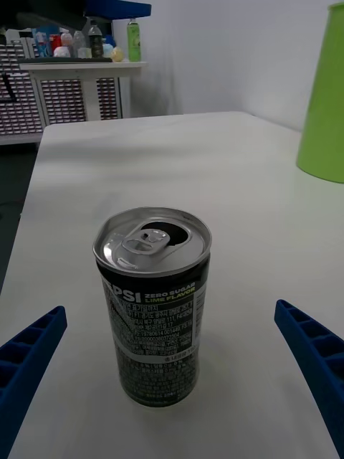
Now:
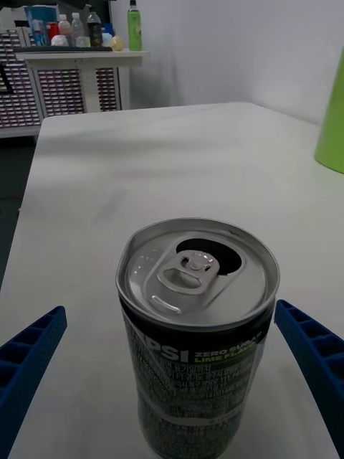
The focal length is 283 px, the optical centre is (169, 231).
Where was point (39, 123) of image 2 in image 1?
[41, 131]
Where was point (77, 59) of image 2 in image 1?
[78, 69]
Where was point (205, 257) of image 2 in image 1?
[160, 233]
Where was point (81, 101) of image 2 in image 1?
[82, 109]
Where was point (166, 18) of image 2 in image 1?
[164, 30]
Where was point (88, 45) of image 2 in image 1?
[89, 56]
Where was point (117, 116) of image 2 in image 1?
[115, 124]
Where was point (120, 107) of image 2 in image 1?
[121, 116]
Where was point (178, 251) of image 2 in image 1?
[141, 229]
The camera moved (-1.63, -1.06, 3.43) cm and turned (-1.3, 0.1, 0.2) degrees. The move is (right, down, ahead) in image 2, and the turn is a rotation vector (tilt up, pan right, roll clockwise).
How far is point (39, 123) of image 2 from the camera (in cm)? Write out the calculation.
Match in image 1: (41, 131)
Lens distortion: small
Without the rotation = (41, 131) rotated by (1.3, -0.1, -0.2) degrees = (39, 124)
Shift in y = 124 - 123 = 1 px, too small to triangulate
Depth by eye ≈ 299.0 cm
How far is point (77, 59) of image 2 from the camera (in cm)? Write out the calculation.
Match in image 1: (78, 69)
Lens distortion: too large to triangulate
Depth by eye ≈ 129.6 cm
